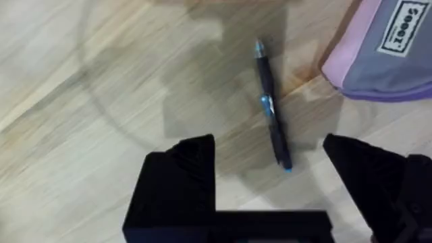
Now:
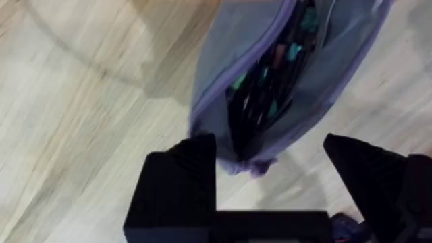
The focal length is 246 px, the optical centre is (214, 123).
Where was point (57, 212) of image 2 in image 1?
[90, 108]
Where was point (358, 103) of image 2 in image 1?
out of view
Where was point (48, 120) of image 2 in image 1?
out of view
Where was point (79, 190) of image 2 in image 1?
[134, 84]
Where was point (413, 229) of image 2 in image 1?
on the gripper
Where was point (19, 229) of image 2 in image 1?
[31, 118]
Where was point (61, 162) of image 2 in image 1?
[134, 30]
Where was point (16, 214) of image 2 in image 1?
[39, 91]
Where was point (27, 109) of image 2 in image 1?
out of view
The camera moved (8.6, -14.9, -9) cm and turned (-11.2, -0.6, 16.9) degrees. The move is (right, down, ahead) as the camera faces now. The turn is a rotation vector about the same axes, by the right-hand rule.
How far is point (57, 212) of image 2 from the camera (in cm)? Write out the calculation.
Match in image 1: (90, 108)
Lens distortion: small
Corrected for the turn = (90, 108) rotated by (11.2, 0.6, -16.9) degrees = (85, 97)
Parallax in y = 97 - 212 = -115 px
Pixels from centre = 97 - 123 = -26 px
Depth = (focal length * move down - pixels from centre * move ahead) / parallax = (246 * (-14.9) - (-26) * (-9)) / (-115) = (-3665.4 - 234) / (-115) = -3899.4 / (-115) = 33.9 cm
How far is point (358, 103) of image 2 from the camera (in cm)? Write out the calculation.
Match in image 1: out of view, so can't triangulate
Depth by eye: about 31.7 cm
